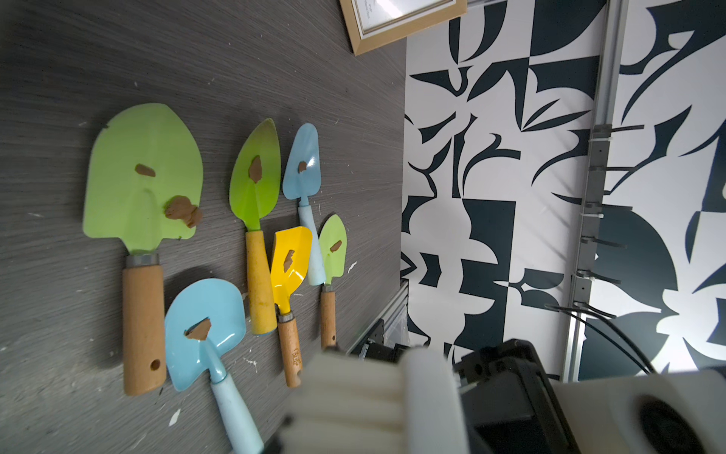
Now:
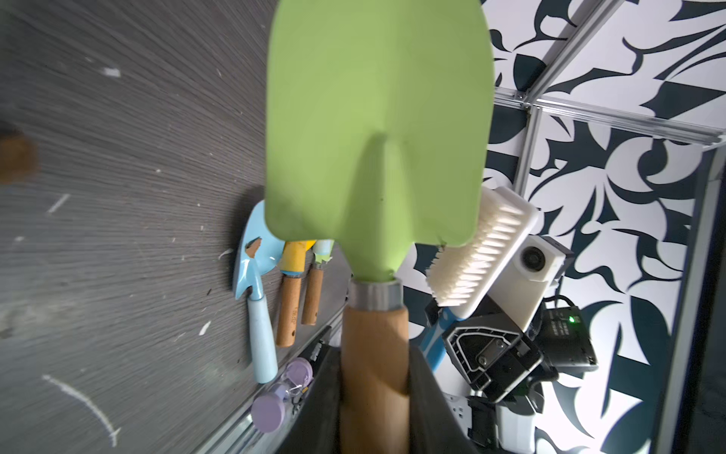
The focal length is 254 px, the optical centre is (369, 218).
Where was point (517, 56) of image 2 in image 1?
out of view
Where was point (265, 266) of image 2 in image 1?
[233, 333]
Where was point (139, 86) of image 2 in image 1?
out of view
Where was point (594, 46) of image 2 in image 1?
out of view
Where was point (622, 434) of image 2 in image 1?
out of view
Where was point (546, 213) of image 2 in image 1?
[660, 128]
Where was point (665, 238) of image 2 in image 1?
out of view
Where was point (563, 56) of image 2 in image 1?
out of view
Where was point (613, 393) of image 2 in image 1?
out of view
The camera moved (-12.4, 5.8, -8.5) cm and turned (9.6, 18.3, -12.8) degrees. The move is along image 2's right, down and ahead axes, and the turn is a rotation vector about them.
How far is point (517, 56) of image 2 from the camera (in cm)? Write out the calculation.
In image 1: out of view, so can't triangulate
Estimated depth ≈ 67.2 cm
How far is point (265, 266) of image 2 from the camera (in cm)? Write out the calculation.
In image 1: (233, 333)
Lens distortion: small
Without the rotation = (233, 333) rotated by (-9.6, -18.3, 12.8) degrees = (34, 377)
Parallax in x = 34 − 265 = -231 px
Pixels from centre = 34 − 369 = -335 px
Depth = (focal length × move right − pixels from centre × move ahead) ÷ parallax = (254 × (-12.4) − (-335) × (-8.5)) ÷ (-231) = (-3149.6 − 2847.5) ÷ (-231) = -5997.1 ÷ (-231) = 26.0 cm
